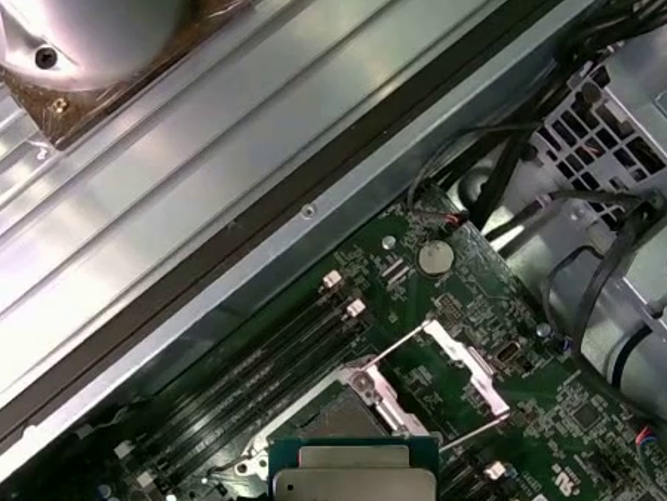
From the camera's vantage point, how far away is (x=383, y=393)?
1.046ft

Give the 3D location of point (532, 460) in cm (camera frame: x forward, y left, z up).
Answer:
(32.2, -11.2, -11.8)

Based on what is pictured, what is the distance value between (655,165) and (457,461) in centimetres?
18.2

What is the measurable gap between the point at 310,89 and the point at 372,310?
0.485ft

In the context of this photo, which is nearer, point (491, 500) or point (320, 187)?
point (320, 187)

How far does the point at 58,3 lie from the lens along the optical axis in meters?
0.309

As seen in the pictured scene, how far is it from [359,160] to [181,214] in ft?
0.661

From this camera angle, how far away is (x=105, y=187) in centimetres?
37.2

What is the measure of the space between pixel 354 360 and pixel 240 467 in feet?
0.289

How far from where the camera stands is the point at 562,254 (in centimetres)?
35.6

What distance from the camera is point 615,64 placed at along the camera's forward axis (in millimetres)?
274

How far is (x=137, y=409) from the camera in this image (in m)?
0.326

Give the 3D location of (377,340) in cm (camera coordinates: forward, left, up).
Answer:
(33.4, -2.5, -5.1)

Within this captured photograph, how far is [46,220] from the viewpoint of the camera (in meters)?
0.369

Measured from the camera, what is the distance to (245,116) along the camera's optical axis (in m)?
0.378

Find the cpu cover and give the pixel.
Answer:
[461,366]

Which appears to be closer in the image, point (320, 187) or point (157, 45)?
point (320, 187)
